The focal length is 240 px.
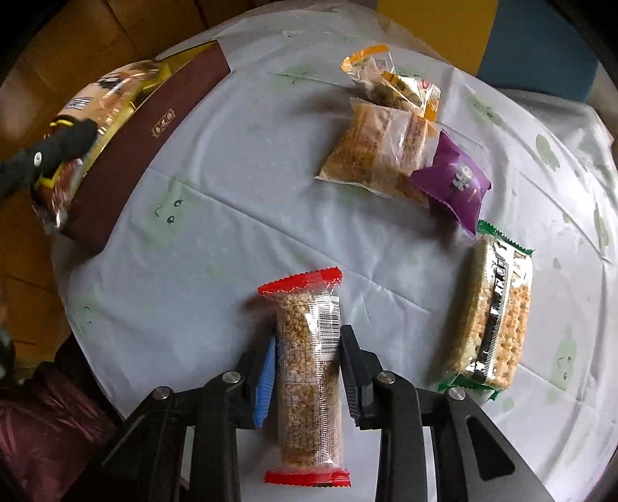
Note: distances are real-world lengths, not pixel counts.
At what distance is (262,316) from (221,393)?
62mm

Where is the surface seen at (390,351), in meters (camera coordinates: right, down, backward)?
(0.044, 0.044, -0.116)

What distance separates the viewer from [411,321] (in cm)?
11.9

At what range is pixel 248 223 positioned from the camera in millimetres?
144

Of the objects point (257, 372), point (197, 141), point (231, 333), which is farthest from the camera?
point (197, 141)

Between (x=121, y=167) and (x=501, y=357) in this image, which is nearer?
(x=501, y=357)

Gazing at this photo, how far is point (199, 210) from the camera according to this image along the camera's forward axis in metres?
0.151

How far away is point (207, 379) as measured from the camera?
0.119 metres

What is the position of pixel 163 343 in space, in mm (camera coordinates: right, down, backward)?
(-92, 48, -127)

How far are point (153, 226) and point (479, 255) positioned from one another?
0.737 feet

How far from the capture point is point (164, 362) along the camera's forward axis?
12.4 centimetres

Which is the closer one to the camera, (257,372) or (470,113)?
(257,372)

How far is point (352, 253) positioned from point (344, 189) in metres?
0.044

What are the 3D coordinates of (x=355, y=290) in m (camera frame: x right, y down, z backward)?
(0.026, 0.011, -0.128)

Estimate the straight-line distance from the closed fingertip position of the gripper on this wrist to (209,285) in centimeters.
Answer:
6.6

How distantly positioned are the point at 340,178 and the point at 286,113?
3.58 inches

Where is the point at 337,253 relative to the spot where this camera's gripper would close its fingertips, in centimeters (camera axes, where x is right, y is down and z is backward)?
(1.6, -4.6, -0.5)

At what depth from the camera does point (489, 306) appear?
100 mm

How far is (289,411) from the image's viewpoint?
0.092 metres

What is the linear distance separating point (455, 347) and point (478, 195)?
9.1cm

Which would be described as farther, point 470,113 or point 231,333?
point 470,113

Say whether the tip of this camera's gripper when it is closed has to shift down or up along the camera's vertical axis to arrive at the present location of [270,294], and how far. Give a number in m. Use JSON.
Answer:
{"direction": "up", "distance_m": 0.024}

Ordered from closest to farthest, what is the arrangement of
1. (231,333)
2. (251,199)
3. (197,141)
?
(231,333)
(251,199)
(197,141)

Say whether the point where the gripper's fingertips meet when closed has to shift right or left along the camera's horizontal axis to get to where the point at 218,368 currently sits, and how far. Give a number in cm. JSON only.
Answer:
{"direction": "left", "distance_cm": 5.2}

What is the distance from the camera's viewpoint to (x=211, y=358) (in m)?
0.123

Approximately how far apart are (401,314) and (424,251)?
4.1 cm

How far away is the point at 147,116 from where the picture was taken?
0.463 ft
